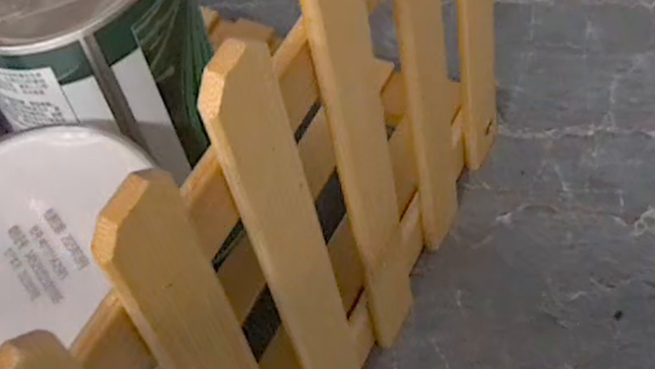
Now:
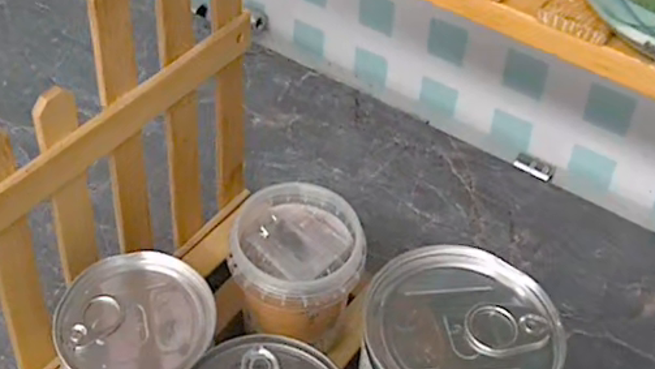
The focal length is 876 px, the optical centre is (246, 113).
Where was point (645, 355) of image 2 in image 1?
[507, 2]
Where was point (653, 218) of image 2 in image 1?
out of view
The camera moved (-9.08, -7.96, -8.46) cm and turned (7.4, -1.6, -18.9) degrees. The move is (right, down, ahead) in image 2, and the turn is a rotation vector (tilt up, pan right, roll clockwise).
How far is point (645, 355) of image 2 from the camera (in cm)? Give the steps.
Match in image 1: (507, 2)
Lens distortion: small, but non-square pixels can throw off triangulation
Estimated depth ≈ 49.6 cm
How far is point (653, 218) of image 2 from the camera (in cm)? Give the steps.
Match in image 1: out of view, so can't triangulate
Estimated depth ≈ 61.4 cm
